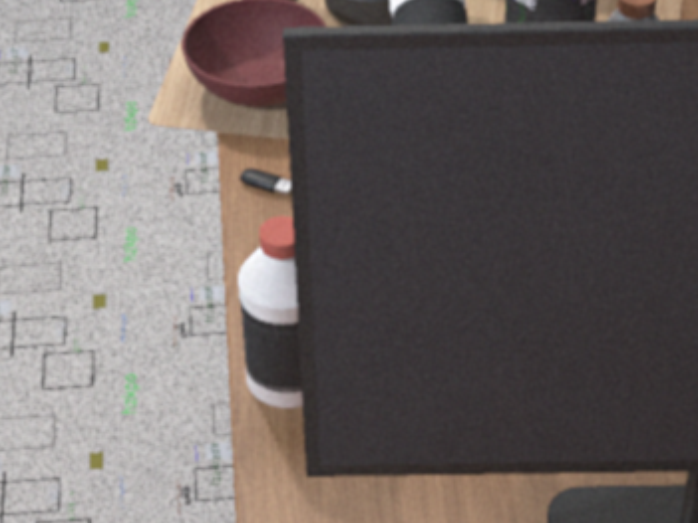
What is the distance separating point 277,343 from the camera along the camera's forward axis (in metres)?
1.37

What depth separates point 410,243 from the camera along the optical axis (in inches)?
42.18

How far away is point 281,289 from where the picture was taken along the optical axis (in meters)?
1.34

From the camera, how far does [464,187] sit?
1.04 m

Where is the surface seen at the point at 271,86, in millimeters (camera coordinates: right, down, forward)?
(-63, -142, 1612)

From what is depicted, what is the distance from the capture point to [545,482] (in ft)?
4.45

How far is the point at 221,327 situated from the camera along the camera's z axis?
2785 mm

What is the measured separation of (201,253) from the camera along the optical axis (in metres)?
2.90

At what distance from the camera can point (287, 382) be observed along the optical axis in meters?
1.39

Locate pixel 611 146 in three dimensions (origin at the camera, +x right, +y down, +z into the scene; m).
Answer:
(0.135, -0.059, 1.026)

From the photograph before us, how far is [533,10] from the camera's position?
162.4cm

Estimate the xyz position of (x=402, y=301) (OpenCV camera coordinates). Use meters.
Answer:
(0.030, 0.022, 1.101)
